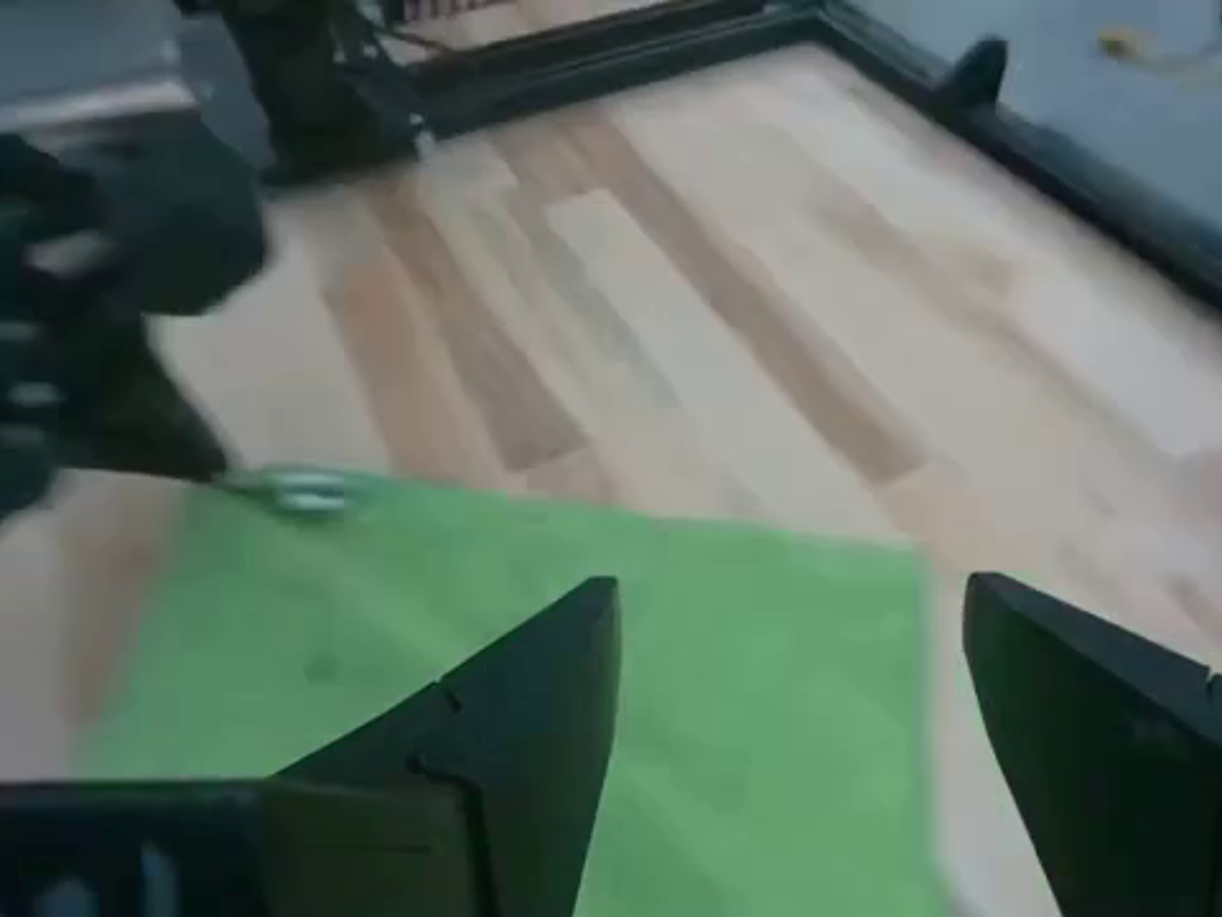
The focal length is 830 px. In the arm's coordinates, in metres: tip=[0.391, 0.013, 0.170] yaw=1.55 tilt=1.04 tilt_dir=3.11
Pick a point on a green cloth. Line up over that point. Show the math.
Green cloth: pixel (316, 612)
Where the gripper would land: (736, 905)
Gap right in the picture ≈ -0.162 m
Gap up in the picture ≈ 0.101 m
Picture right, in the arm's axes = (cos(yaw), sin(yaw)) = (cos(1.55), sin(1.55)) = (0.021, 1.000)
Picture up, in the arm's axes = (-sin(yaw), cos(yaw)) = (-1.000, 0.021)
Move = gap right × picture right + gap up × picture up = -0.162 × (0.021, 1.000) + 0.101 × (-1.000, 0.021) = (-0.104, -0.160) m
Goal = tip + move = (0.391, 0.013) + (-0.104, -0.160) = (0.287, -0.147) m
Length of the move = √((-0.104)² + (-0.160)²) = 0.191 m
Lined up before the move (within 0.02 m)? 0.191 ≥ 0.02, so no
